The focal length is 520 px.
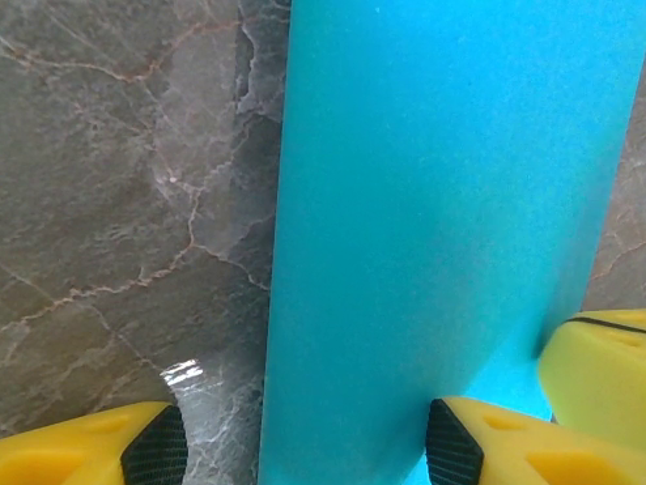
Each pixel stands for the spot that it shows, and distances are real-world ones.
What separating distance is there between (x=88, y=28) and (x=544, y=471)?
87 millimetres

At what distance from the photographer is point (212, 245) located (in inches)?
3.31

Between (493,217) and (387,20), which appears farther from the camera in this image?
(493,217)

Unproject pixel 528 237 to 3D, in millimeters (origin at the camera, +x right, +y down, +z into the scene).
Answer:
(43, -1, 110)

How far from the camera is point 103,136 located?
7.2 cm

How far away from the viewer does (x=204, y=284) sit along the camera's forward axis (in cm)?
8.6

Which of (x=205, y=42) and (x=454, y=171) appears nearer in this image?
(x=205, y=42)

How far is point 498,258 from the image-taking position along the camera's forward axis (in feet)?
0.35

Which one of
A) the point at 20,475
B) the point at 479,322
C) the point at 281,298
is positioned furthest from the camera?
the point at 479,322

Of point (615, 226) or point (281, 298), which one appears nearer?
point (281, 298)

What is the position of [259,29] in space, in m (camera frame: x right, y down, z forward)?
(-0.010, -0.032, 0.076)

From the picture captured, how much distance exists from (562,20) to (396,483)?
0.326 ft

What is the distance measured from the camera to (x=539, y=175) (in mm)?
107

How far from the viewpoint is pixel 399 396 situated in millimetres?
105

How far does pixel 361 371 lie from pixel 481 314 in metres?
0.03

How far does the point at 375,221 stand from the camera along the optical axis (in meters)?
0.09

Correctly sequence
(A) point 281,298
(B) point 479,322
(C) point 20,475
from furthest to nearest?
(B) point 479,322 > (A) point 281,298 > (C) point 20,475

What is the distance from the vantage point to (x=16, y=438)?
7.1 centimetres

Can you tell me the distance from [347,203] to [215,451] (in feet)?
0.17

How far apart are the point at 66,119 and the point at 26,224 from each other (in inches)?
0.63

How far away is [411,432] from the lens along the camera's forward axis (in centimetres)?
11.0

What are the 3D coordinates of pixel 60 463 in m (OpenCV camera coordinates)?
(-0.036, 0.031, 0.070)
